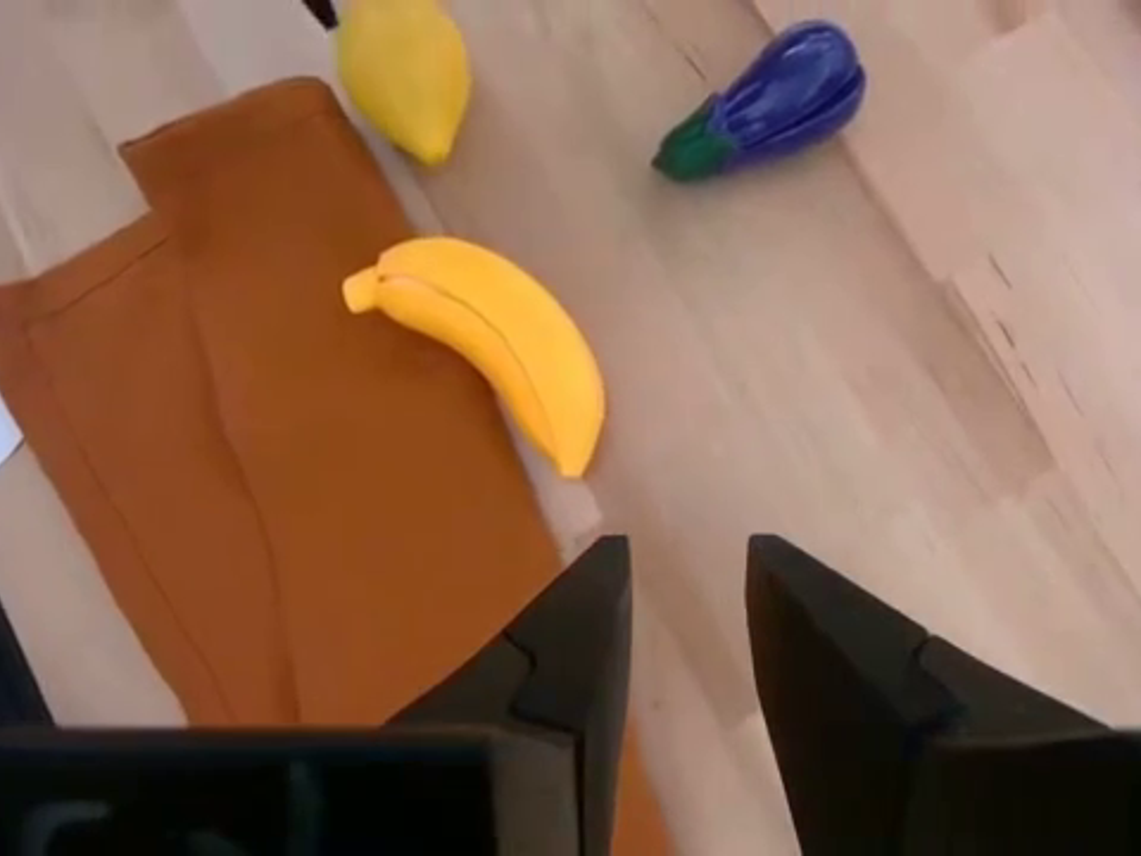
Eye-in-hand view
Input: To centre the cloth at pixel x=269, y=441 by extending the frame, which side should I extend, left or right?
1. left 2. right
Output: 1
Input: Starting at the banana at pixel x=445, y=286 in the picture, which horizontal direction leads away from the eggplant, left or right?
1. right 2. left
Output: 2
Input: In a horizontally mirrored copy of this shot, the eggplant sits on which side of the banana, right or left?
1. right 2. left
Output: 2
